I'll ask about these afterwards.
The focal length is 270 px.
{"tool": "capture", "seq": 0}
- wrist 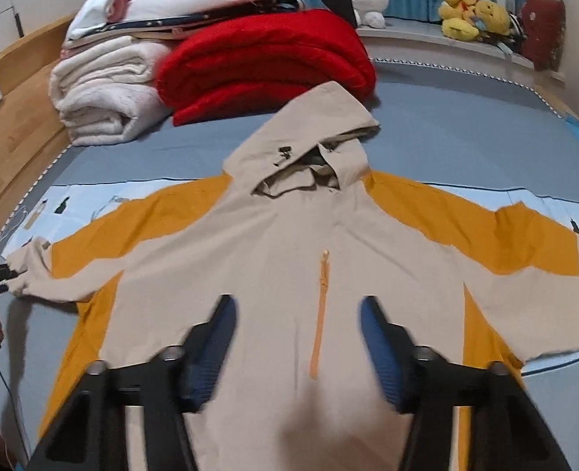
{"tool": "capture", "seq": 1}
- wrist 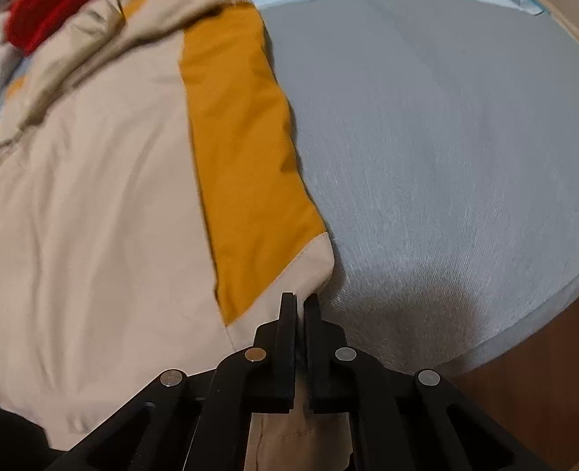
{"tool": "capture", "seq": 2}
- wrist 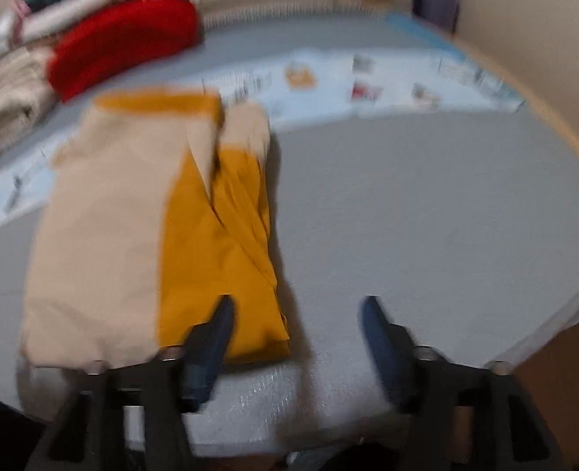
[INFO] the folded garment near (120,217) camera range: 201 millimeters
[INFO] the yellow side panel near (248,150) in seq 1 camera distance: 155 millimeters
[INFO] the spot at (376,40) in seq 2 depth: 597 millimeters
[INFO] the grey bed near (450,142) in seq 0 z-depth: 481 millimeters
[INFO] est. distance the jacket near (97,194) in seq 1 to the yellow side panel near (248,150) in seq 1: 124 millimeters
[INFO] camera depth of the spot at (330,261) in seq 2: 249 millimeters
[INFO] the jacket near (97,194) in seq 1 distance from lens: 168 millimeters
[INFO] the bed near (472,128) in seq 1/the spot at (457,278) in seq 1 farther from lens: the bed near (472,128) in seq 1
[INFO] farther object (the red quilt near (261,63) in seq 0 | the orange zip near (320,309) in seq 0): the red quilt
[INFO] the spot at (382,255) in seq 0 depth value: 329 millimeters
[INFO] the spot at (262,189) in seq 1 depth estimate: 145 millimeters
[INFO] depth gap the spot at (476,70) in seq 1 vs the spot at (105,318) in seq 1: 28 millimeters
